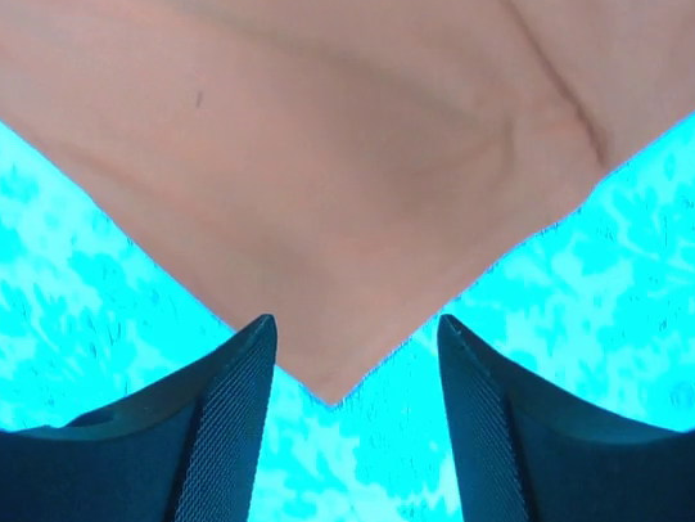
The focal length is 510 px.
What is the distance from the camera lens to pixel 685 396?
0.937 ft

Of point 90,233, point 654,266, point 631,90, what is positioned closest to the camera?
point 631,90

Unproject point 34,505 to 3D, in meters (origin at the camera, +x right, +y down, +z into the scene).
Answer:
(-0.028, 0.022, 0.046)

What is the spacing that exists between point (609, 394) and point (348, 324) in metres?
0.16

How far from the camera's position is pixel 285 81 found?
0.799ft

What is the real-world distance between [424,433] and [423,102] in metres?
0.20

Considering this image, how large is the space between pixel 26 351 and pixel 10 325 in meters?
0.02

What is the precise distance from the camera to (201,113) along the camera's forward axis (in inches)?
9.93

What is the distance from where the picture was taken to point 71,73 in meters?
0.25

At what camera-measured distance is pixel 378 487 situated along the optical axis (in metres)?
0.33

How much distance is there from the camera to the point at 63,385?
0.32m

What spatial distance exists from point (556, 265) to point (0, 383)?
344 mm

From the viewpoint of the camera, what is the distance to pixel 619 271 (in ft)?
0.86

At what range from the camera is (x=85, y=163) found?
0.27 metres

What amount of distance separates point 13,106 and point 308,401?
22.6 cm

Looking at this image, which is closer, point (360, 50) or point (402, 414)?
point (360, 50)

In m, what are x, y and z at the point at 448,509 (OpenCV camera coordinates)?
(0.067, 0.164, 0.330)

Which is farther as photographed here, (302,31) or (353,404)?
(353,404)

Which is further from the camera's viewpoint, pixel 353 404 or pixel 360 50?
pixel 353 404

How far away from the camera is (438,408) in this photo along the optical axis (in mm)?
303

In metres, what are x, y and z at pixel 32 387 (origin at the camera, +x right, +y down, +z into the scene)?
(-0.199, 0.080, 0.322)

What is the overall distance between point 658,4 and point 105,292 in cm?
31.7

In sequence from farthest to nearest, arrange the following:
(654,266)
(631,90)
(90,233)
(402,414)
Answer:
1. (402,414)
2. (90,233)
3. (654,266)
4. (631,90)
